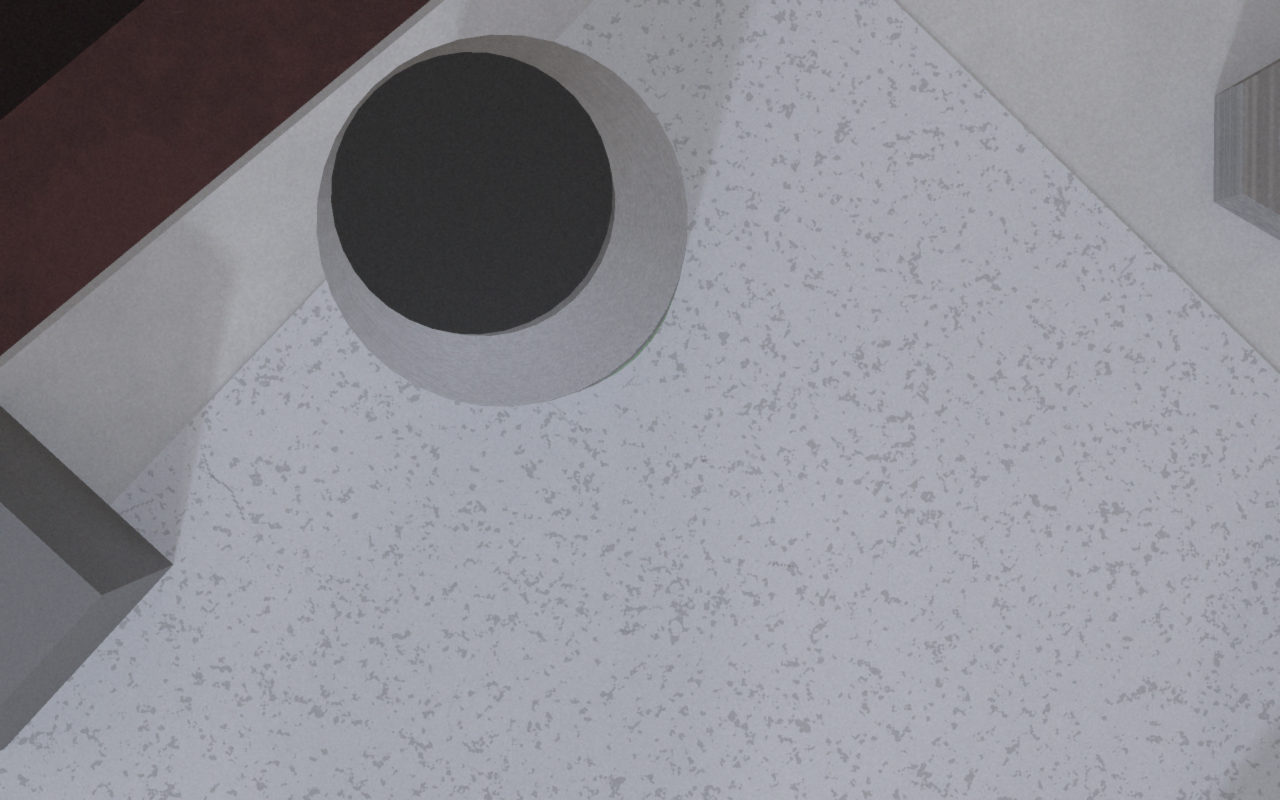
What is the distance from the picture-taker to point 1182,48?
33.7 centimetres

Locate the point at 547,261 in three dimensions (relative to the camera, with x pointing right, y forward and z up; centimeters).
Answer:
(-1.0, 20.5, 1.5)

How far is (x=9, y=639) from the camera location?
295 millimetres

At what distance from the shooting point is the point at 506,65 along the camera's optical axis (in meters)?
0.20

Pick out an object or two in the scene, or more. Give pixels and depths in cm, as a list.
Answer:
- bottle (502,221): 20.4 cm

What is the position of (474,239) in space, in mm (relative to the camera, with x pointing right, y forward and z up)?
(-18, 205, 17)

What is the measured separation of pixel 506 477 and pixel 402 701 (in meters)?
0.04

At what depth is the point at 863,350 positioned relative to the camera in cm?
33.8

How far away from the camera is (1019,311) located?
0.34 metres

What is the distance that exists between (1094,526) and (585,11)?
12.7cm

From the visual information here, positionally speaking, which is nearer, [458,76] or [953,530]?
[458,76]

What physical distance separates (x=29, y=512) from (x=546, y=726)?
9.6 cm

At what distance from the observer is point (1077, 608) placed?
1.110 ft

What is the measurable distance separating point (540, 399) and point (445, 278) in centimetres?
4.3

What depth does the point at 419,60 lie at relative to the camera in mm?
241

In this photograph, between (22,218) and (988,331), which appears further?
(22,218)

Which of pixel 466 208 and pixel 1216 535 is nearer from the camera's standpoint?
pixel 466 208

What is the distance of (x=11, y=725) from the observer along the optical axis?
32.4 cm
